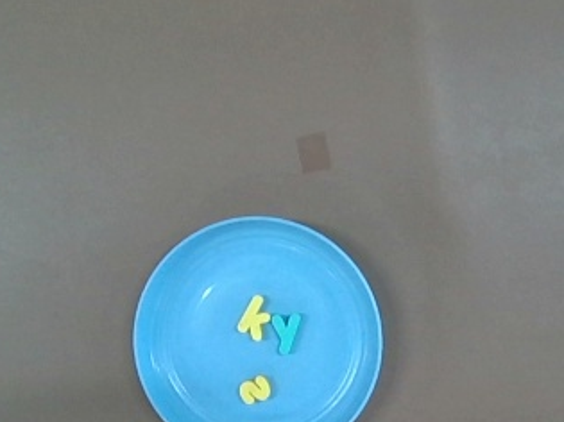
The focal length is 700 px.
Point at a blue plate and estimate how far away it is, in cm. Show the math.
Pixel: (194, 362)
Edge pixels: (133, 340), (382, 340)
Size in pixels = 382 - 133 = 249 px
True size ~ 19.8 cm
Depth = focal length * true size / size in pixels = 700 * 19.8 / 249 = 55.7 cm
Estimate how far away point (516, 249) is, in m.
0.562
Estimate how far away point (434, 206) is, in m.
0.562
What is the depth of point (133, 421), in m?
0.581
